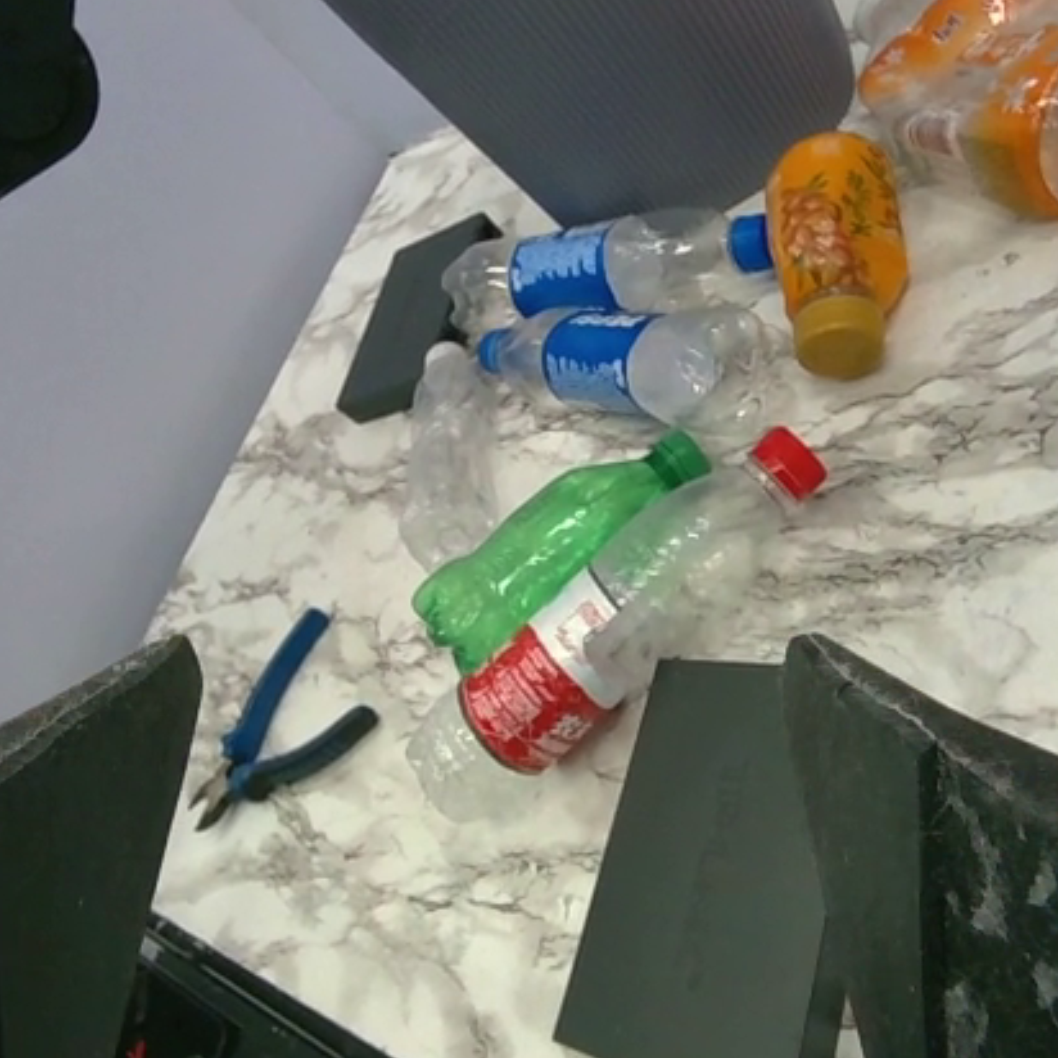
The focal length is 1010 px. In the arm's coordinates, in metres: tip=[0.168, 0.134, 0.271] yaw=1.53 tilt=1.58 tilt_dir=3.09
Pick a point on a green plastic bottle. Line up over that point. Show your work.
Green plastic bottle: at (491, 589)
Where the gripper would land: (1040, 1028)
Error right in the picture ≈ -0.166 m
Error up in the picture ≈ 0.209 m
Picture right, in the arm's axes = (cos(yaw), sin(yaw)) = (cos(1.53), sin(1.53)) = (0.041, 0.999)
Picture up, in the arm's axes = (-sin(yaw), cos(yaw)) = (-0.999, 0.041)
Move = error right × picture right + error up × picture up = -0.166 × (0.041, 0.999) + 0.209 × (-0.999, 0.041) = (-0.216, -0.157) m
New position = tip + move = (0.168, 0.134) + (-0.216, -0.157) = (-0.048, -0.023) m
Distance to move = √((-0.216)² + (-0.157)²) = 0.267 m
Lined up to begin with (within 0.02 m)? 0.267 ≥ 0.02, so no
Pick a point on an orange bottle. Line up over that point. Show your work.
Orange bottle: at (833, 191)
Where the gripper would land: (1040, 1028)
Error right in the picture ≈ 0.041 m (measured parallel to the ground, though from here the point appears left of the landing spot)
Error up in the picture ≈ 0.340 m
Picture right, in the arm's axes = (cos(yaw), sin(yaw)) = (cos(1.53), sin(1.53)) = (0.041, 0.999)
Picture up, in the arm's axes = (-sin(yaw), cos(yaw)) = (-0.999, 0.041)
Move = error right × picture right + error up × picture up = 0.041 × (0.041, 0.999) + 0.340 × (-0.999, 0.041) = (-0.338, 0.055) m
New position = tip + move = (0.168, 0.134) + (-0.338, 0.055) = (-0.170, 0.189) m
Distance to move = √((-0.338)² + 0.055²) = 0.342 m
Lined up to begin with (within 0.02 m)? 0.342 ≥ 0.02, so no
